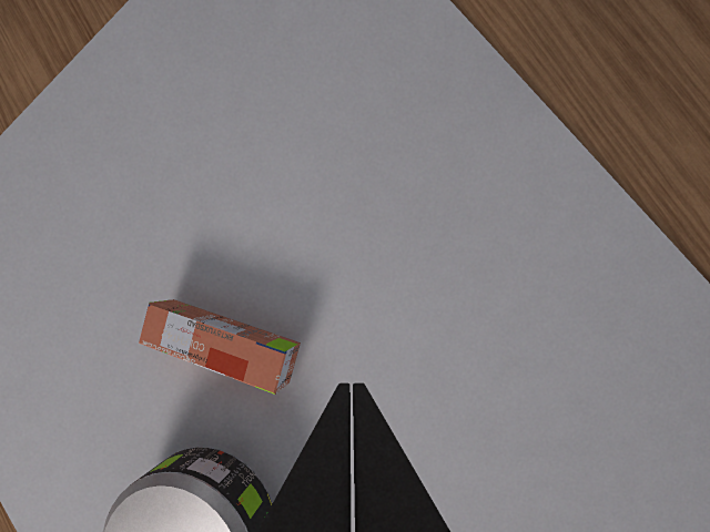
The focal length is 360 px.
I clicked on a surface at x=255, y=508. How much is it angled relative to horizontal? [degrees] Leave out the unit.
90
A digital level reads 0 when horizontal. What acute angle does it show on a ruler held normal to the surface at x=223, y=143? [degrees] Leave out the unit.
90
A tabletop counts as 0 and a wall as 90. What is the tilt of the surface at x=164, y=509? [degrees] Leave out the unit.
0
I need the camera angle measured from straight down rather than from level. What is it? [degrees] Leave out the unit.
11
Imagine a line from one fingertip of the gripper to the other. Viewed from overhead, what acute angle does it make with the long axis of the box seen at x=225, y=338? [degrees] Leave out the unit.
17
